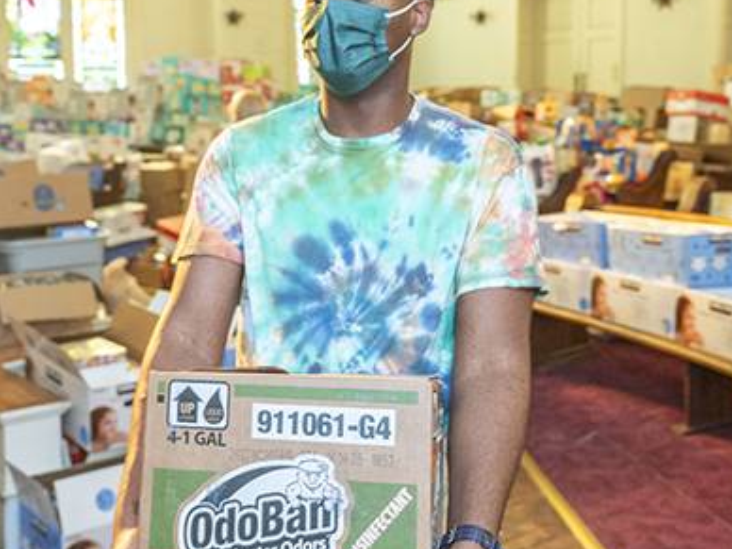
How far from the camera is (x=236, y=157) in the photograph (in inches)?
51.0

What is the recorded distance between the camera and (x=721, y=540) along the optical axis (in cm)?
319

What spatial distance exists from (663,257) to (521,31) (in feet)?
39.9

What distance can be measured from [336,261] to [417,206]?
123mm

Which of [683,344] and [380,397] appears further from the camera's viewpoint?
[683,344]

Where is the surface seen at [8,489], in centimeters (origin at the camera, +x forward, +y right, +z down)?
(275, -102, 61)

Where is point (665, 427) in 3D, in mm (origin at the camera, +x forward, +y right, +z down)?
(4170, 1200, 611)

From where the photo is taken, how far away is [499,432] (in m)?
1.18

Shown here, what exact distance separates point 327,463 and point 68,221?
3.30 m

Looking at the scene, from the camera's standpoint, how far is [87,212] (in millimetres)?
4095

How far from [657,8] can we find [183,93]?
7815 millimetres

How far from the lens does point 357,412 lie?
106 cm

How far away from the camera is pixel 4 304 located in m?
3.34

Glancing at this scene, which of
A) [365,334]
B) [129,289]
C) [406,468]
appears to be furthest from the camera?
[129,289]

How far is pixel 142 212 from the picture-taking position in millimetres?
5516

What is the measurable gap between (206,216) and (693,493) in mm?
2733

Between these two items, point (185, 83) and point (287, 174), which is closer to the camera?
point (287, 174)

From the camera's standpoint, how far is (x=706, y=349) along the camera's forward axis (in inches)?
156

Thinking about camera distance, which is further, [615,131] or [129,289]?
[615,131]

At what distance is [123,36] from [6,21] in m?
1.80

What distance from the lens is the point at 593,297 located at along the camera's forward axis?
4.63 metres

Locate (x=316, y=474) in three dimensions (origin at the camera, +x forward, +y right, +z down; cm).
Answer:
(106, -6, 21)

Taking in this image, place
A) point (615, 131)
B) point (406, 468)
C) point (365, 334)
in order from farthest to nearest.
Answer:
point (615, 131)
point (365, 334)
point (406, 468)
